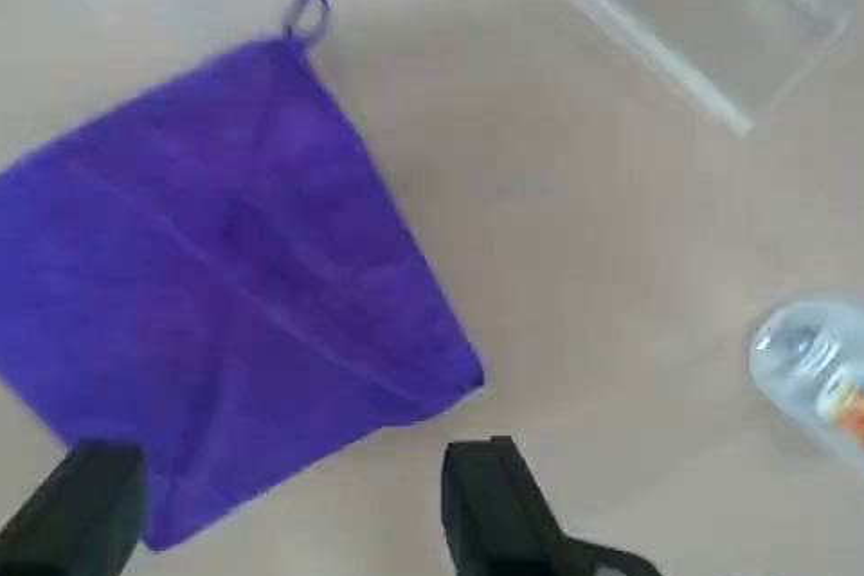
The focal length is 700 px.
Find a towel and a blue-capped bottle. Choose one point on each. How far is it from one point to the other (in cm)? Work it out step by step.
Towel: pixel (197, 281), depth ≈ 44.1 cm
Blue-capped bottle: pixel (832, 400), depth ≈ 43.8 cm
Difference across the image ≈ 41.0 cm
Depth difference = 44.1 - 43.8 = 0.3 cm
Distance = sqrt(difference across the image^2 + depth difference^2) = sqrt(41.0^2 + 0.3^2) = 41.0 cm
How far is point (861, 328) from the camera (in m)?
0.453
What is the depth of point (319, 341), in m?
0.467
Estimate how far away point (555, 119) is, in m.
0.434
